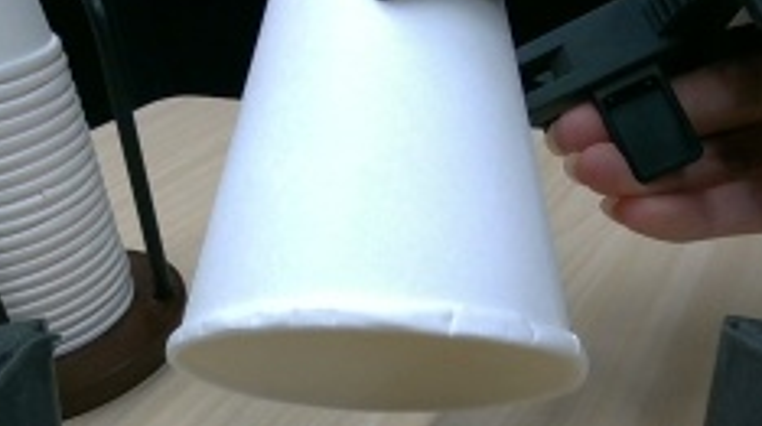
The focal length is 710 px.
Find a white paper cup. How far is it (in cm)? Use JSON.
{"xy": [379, 300], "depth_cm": 10.5}
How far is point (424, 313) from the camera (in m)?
0.105
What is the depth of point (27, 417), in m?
0.084
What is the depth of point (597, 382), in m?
0.229
